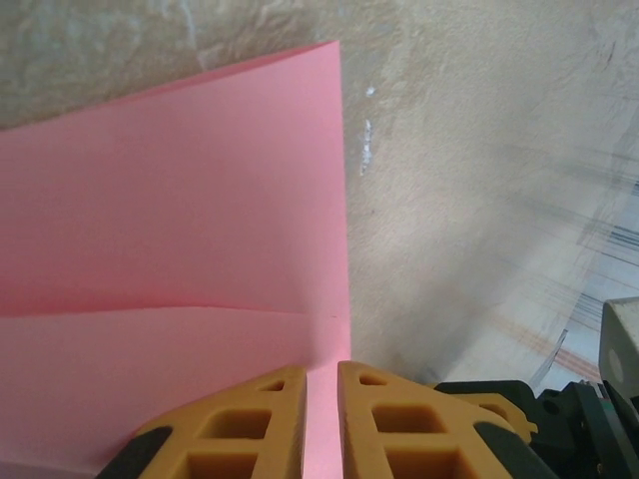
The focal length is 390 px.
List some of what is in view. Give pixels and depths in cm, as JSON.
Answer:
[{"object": "pink paper", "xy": [171, 230], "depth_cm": 6.1}]

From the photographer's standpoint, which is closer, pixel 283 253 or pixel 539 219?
pixel 283 253

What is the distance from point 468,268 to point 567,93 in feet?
0.290

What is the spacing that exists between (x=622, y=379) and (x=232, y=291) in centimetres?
14.2

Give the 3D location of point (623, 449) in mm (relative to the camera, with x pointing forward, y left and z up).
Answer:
(138, -110, -76)

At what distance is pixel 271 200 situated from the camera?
73 mm

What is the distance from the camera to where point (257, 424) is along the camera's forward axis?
0.071 meters

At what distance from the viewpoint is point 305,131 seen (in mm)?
73

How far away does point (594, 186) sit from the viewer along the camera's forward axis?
0.973 ft

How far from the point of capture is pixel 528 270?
25.3 centimetres

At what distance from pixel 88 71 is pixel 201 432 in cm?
5.6

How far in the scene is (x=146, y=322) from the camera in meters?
0.063

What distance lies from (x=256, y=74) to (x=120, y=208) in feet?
0.094

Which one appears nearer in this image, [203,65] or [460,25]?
[203,65]

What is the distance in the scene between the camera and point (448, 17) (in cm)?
8.9

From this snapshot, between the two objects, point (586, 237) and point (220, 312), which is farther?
point (586, 237)

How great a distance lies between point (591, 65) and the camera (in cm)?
17.7

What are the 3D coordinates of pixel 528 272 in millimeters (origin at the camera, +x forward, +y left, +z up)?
(255, -141, -24)
